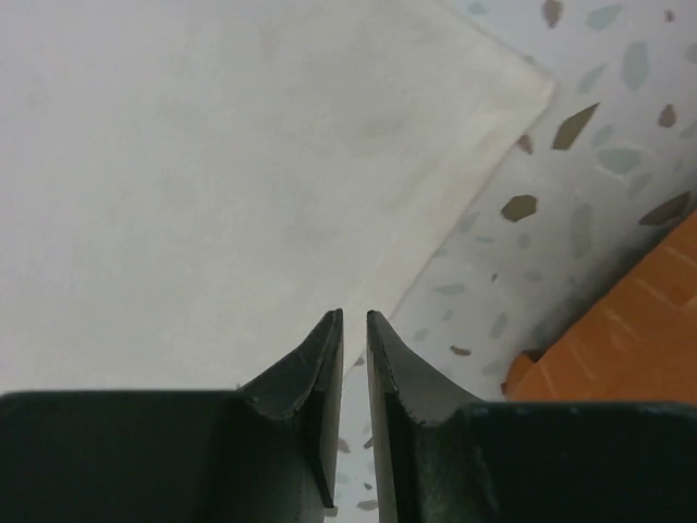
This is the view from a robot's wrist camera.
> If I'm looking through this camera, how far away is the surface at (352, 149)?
20.9cm
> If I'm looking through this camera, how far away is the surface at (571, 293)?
25.0cm
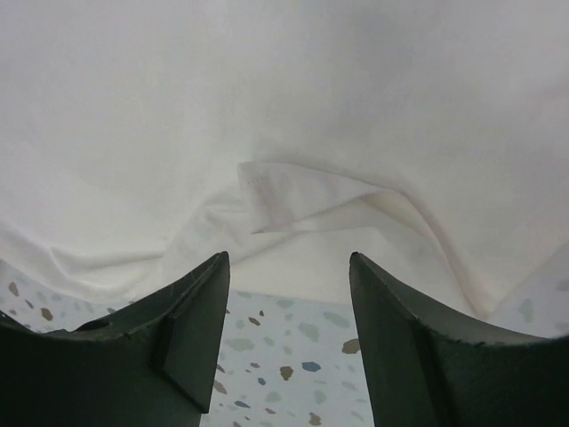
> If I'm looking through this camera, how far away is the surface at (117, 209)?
26.0cm
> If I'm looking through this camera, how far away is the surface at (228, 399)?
34.2cm
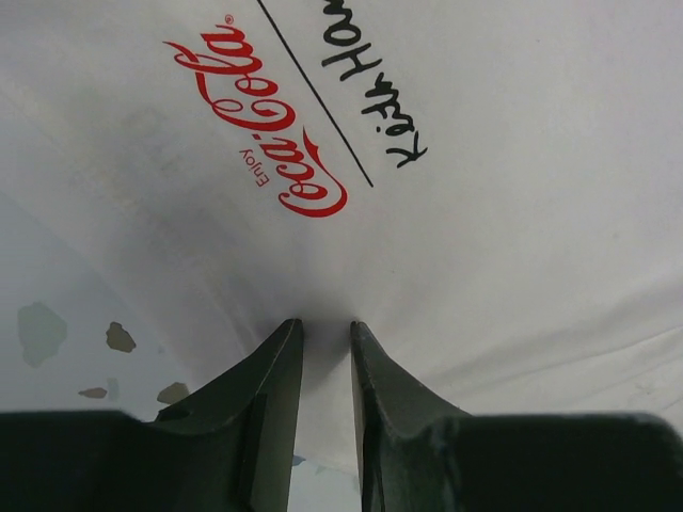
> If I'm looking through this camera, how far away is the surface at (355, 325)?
13.5cm
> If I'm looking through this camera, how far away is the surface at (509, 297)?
16.6cm
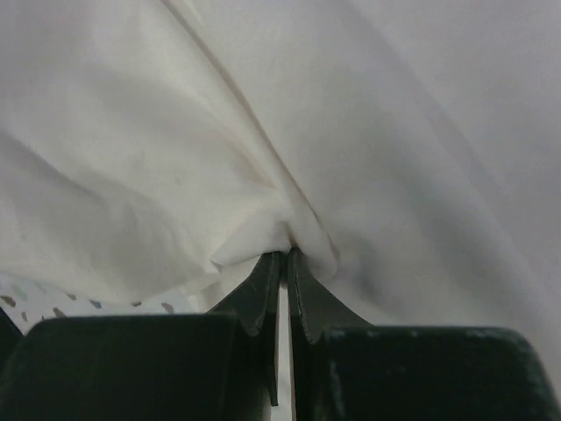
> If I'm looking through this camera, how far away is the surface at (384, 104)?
11.8cm
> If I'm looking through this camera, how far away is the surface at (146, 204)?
18.0cm
